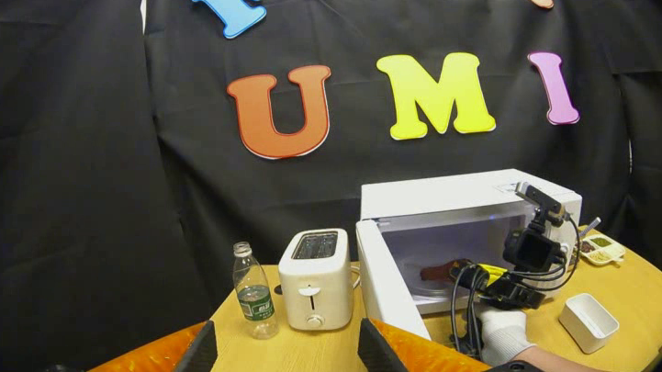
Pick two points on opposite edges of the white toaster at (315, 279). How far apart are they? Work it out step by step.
True span ≈ 11.6 cm
Opposite edges: (280, 283), (349, 277)
Apparent span = sqrt((349 - 280)^2 + (283 - 277)^2) = 69 px
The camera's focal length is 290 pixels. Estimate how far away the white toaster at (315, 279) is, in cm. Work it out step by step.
Distance = focal length * true span / apparent span = 290 * 11.6 / 69 = 48.8 cm
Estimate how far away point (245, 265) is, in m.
0.456
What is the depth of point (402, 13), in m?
0.700
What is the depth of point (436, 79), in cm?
73.1
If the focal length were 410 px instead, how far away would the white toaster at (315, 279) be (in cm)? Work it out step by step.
Distance = focal length * true span / apparent span = 410 * 11.6 / 69 = 68.9 cm
